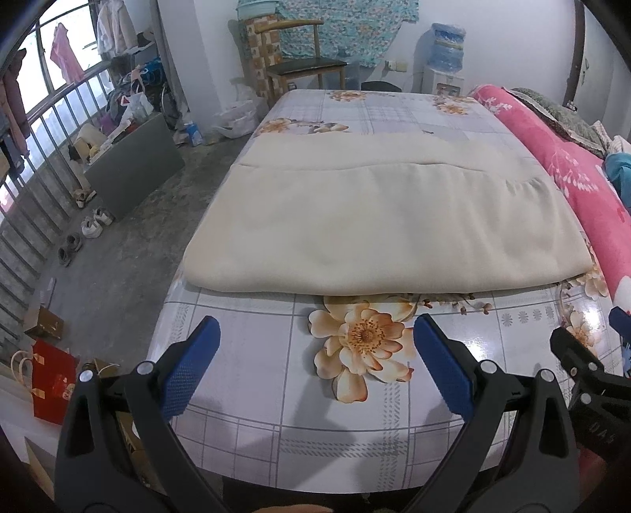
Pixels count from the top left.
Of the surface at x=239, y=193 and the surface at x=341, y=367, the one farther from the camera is the surface at x=239, y=193.
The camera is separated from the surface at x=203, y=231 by 235 mm.
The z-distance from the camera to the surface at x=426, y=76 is 1374 mm.
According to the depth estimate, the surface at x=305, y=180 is 275 mm from the camera.
